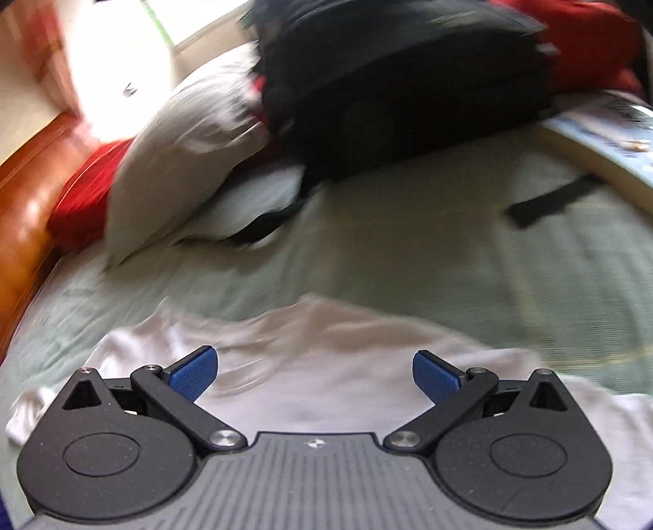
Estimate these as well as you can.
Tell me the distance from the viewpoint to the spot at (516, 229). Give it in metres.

0.194

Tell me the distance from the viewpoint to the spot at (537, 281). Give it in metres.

0.162

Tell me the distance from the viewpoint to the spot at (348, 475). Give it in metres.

0.048

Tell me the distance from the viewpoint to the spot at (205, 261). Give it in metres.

0.350

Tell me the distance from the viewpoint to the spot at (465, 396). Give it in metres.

0.071

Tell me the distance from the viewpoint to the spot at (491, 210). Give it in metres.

0.217

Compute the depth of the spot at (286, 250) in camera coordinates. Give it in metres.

0.295

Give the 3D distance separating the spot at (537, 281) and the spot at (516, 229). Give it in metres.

0.052

